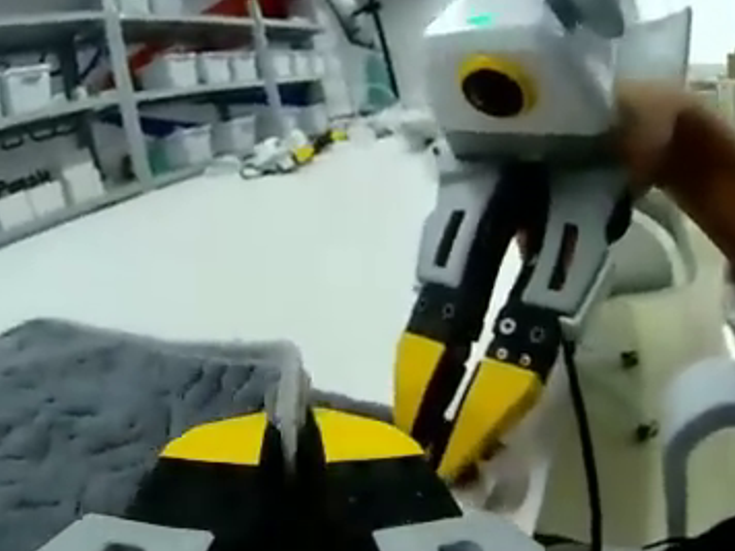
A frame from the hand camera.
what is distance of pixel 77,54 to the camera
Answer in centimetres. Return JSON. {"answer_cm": 228.9}
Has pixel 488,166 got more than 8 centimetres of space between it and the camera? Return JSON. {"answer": true}
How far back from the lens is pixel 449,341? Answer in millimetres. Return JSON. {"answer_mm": 162}
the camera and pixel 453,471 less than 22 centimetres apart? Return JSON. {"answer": true}
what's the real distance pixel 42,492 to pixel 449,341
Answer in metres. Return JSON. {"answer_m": 0.175}
